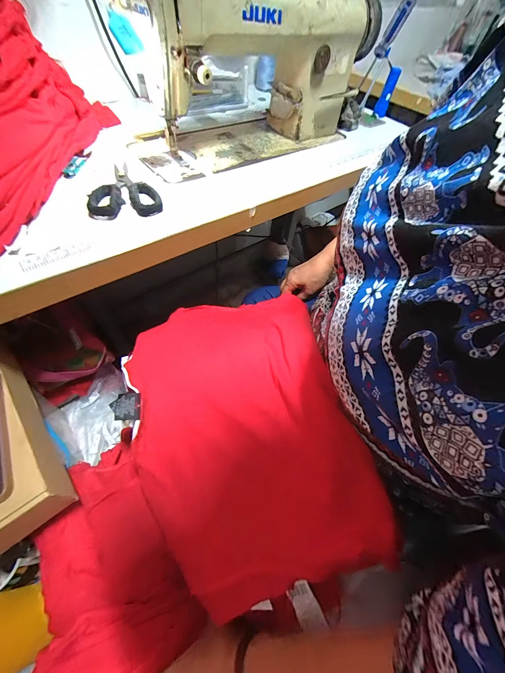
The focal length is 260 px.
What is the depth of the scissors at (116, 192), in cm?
40.6
